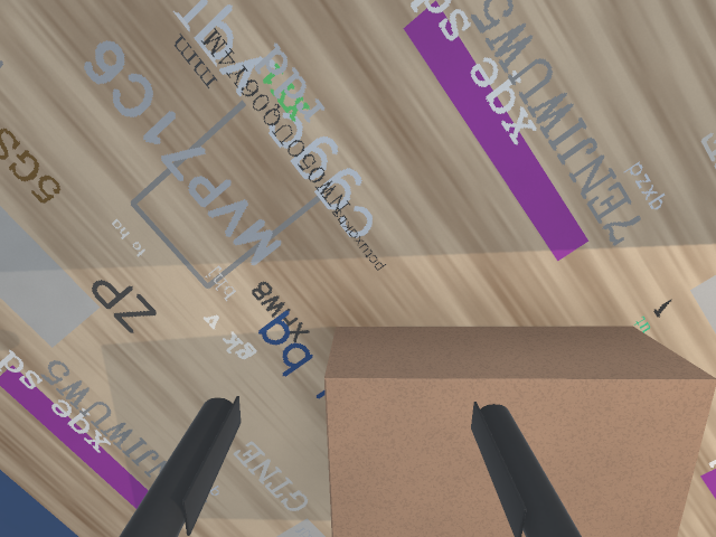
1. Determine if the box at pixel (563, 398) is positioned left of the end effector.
No.
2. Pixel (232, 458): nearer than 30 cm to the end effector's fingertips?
Yes.
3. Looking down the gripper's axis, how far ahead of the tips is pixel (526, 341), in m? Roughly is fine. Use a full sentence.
In the pointing direction, the distance still to close between the jaws and pixel (526, 341) is 0.07 m.
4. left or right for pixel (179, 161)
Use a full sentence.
Relative to the end effector, pixel (179, 161) falls on the left.
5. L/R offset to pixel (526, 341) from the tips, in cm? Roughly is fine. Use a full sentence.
The off-center distance of pixel (526, 341) from the gripper centerline is 8 cm right.
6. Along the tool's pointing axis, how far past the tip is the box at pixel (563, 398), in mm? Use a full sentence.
Along the tool axis, the box at pixel (563, 398) sits beyond the tool tip by 35 mm.
